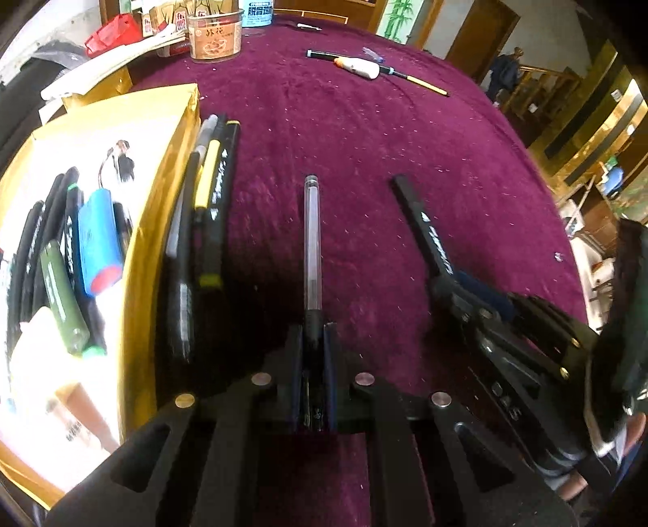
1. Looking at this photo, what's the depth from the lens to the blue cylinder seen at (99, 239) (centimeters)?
From the lens, the blue cylinder seen at (99, 239) is about 10.1 cm away.
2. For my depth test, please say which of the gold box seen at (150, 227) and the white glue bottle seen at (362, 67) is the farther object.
In terms of distance to the camera, between the gold box seen at (150, 227) and the white glue bottle seen at (362, 67) the larger belongs to the white glue bottle.
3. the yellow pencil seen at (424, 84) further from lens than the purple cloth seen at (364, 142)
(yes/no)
yes
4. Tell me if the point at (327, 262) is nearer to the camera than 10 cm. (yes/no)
no
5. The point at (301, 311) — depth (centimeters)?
The point at (301, 311) appears at a camera distance of 13.9 cm.
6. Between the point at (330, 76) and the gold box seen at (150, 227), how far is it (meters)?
Measured in 3D, the distance from the gold box seen at (150, 227) to the point at (330, 76) is 0.308 m.
